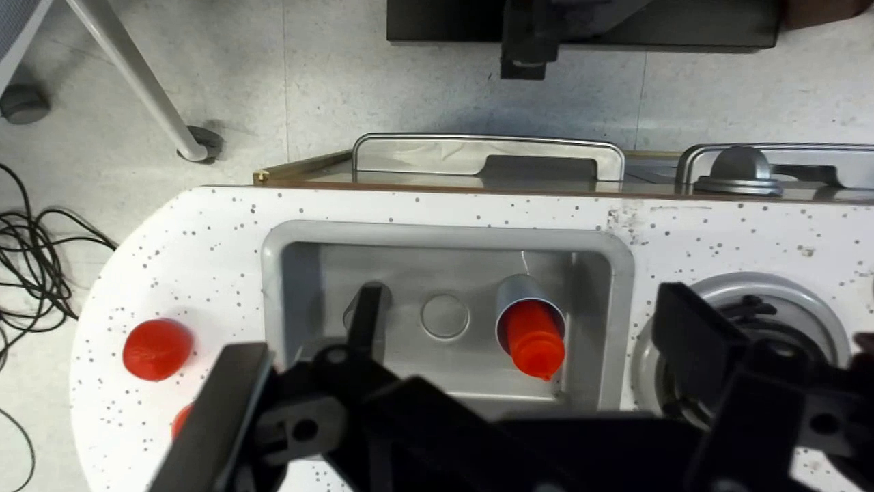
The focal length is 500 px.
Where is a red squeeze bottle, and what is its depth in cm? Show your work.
Pixel: (535, 342)
Edges: (509, 351), (557, 331)
Size in pixels = sqrt((557 - 509)^2 + (351 - 331)^2) = 52 px
Physical size ≈ 3.4 cm
Distance from the camera = focal length * physical size / size in pixels = 500 * 3.4 / 52 = 32.7 cm
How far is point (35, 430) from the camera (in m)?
1.141
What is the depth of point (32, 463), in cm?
116.6
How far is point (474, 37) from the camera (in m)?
0.829
